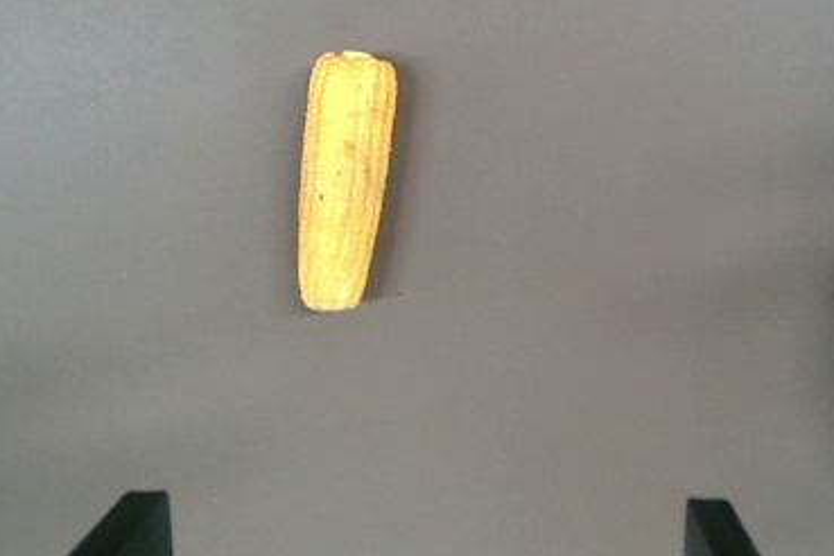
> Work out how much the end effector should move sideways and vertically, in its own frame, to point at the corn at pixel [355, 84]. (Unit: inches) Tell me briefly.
It's 2.5 inches left and 3.4 inches up.
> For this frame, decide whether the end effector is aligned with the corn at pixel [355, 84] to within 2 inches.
no
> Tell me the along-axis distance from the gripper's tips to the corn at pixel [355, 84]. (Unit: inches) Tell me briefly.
About 13.7 inches, forward only.
